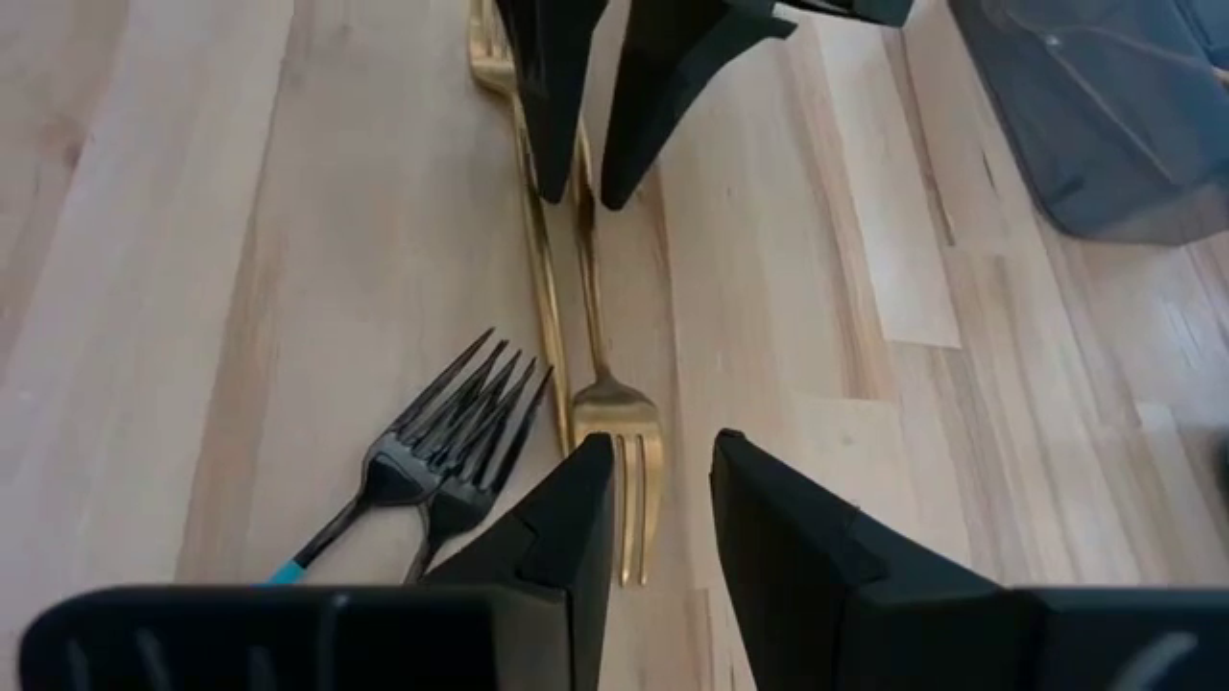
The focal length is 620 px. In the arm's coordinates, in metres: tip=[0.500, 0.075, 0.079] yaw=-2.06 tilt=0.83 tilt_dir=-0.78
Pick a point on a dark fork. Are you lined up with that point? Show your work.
Dark fork: pixel (454, 511)
Spot straight below the gripper: (562, 527)
Error right in the image ≈ -0.032 m
Error up in the image ≈ 0.002 m
Image right, in the arm's axes = (cos(yaw), sin(yaw)) = (cos(-2.06), sin(-2.06)) = (-0.470, -0.883)
Image up, in the arm's axes = (-sin(yaw), cos(yaw)) = (0.883, -0.470)
Move = error right × image right + error up × image up = -0.032 × (-0.470, -0.883) + 0.002 × (0.883, -0.470) = (0.017, 0.027) m
New position = tip + move = (0.500, 0.075) + (0.017, 0.027) = (0.517, 0.102) m
Distance to move = √(0.017² + 0.027²) = 0.032 m
Lined up (within 0.02 m)? 0.032 ≥ 0.02, so no
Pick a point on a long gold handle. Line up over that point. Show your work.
Long gold handle: pixel (530, 202)
Spot straight below the gripper: (562, 527)
Error right in the image ≈ -0.016 m
Error up in the image ≈ 0.111 m
Image right, in the arm's axes = (cos(yaw), sin(yaw)) = (cos(-2.06), sin(-2.06)) = (-0.470, -0.883)
Image up, in the arm's axes = (-sin(yaw), cos(yaw)) = (0.883, -0.470)
Move = error right × image right + error up × image up = -0.016 × (-0.470, -0.883) + 0.111 × (0.883, -0.470) = (0.106, -0.038) m
New position = tip + move = (0.500, 0.075) + (0.106, -0.038) = (0.606, 0.037) m
Distance to move = √(0.106² + (-0.038)²) = 0.113 m
Already lined up (within 0.02 m)? 0.113 ≥ 0.02, so no
